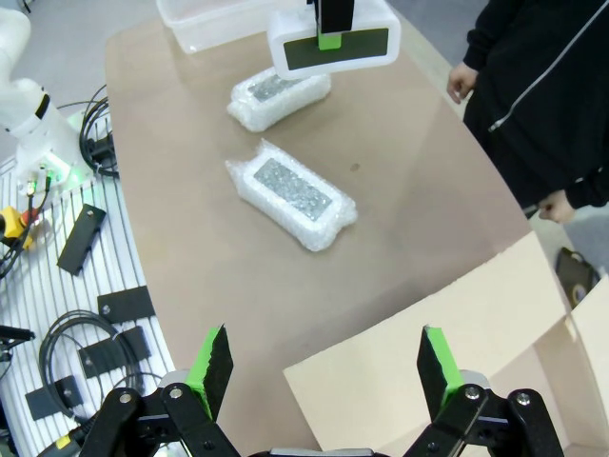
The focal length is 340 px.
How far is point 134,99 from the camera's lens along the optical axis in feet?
1.880

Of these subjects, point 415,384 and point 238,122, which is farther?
point 238,122

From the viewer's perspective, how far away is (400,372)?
12.40 inches

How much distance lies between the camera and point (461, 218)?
50.2 centimetres

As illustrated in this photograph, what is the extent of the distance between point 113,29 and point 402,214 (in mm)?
2559

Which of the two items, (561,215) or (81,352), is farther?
(561,215)

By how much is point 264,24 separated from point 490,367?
0.710 meters

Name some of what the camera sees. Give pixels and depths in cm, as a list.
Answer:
- wrapped clocks [295,195]: 45.2 cm
- held clock [366,43]: 30.9 cm

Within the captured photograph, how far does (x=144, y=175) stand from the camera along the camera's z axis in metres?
0.516

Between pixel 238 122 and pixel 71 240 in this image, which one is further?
pixel 71 240

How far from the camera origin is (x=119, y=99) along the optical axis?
574 millimetres

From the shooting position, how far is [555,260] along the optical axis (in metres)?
1.372

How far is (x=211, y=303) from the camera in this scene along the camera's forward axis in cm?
45.1

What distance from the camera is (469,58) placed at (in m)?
0.666

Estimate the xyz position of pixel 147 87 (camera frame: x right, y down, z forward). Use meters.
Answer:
(-0.309, -0.294, 0.584)

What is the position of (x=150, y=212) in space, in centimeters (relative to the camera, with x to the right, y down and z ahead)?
(-23.6, -3.7, 49.5)

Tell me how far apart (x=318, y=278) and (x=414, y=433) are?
0.256 m

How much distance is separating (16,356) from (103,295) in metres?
0.296
